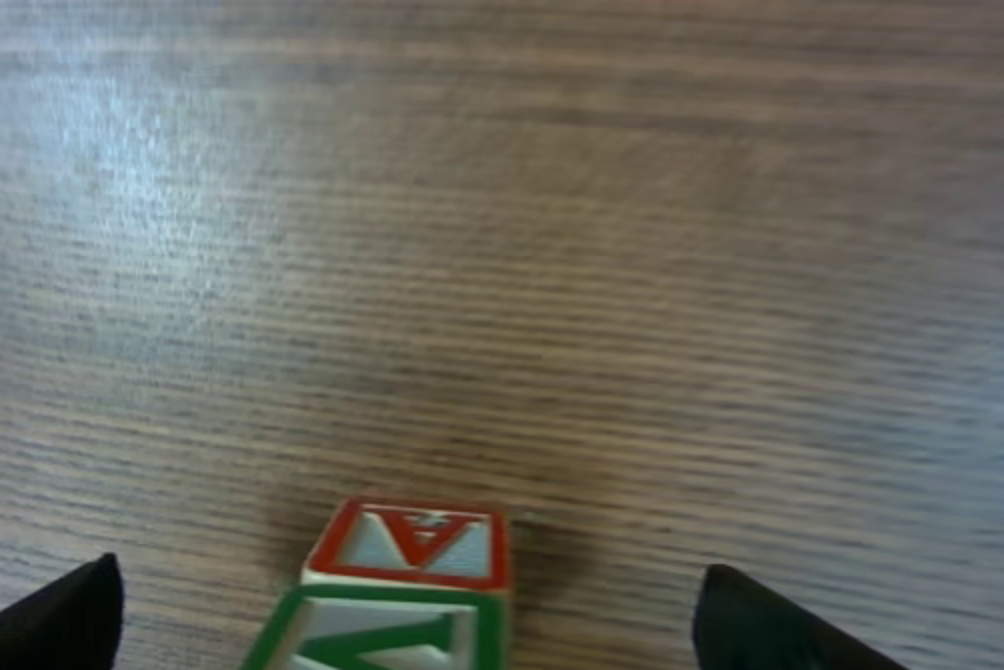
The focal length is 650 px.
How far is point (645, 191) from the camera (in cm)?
10.8
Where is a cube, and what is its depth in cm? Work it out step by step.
Position in the image: (367, 653)
Edge pixels: (251, 653), (505, 653)
Size in pixels = 505 - 251 = 254 px
Actual size: about 3.3 cm
Distance from the camera = focal length * actual size / size in pixels = 650 * 3.3 / 254 = 8.4 cm
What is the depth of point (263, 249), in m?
0.118
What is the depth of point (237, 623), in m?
0.130
